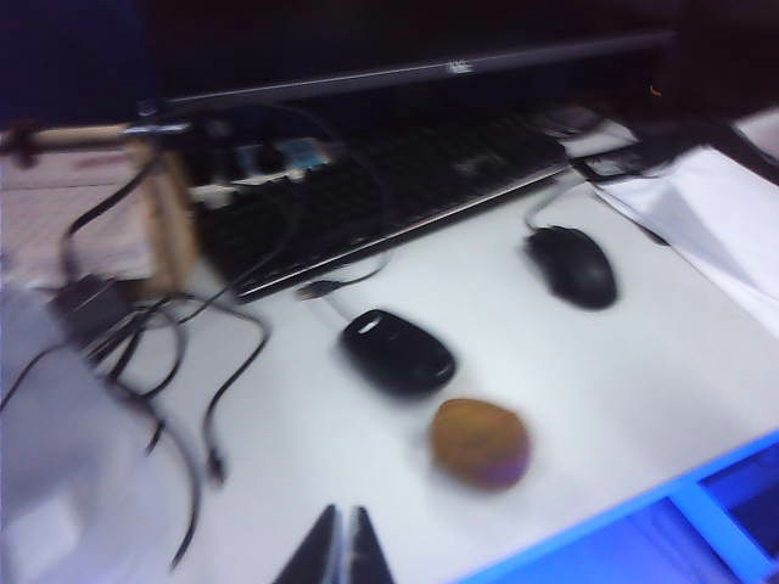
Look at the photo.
Would the mouse near [575, 264] go between two walls 4 cm apart?
a) No b) Yes
Answer: a
